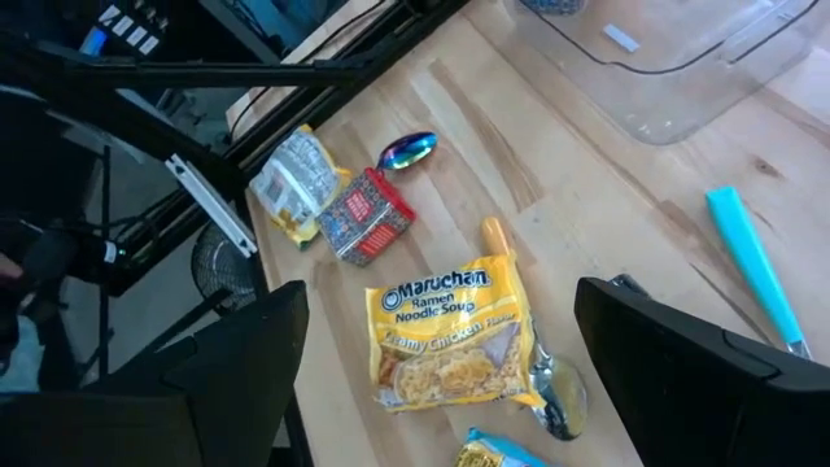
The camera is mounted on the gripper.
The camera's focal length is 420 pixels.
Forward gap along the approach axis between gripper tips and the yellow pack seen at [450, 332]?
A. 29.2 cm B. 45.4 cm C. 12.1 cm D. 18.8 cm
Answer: D
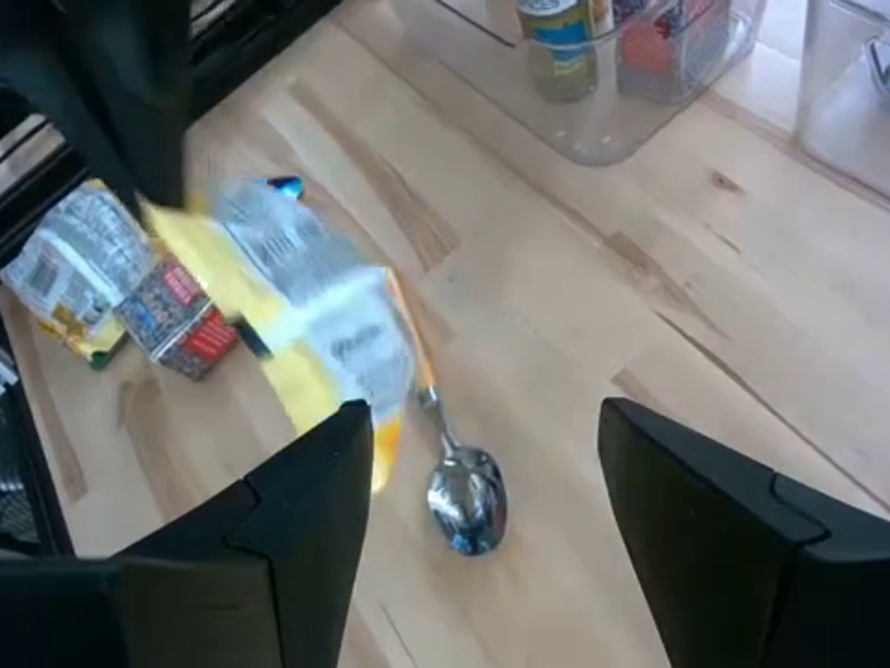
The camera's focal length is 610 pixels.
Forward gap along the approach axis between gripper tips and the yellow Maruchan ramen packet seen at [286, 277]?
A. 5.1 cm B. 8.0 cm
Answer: B
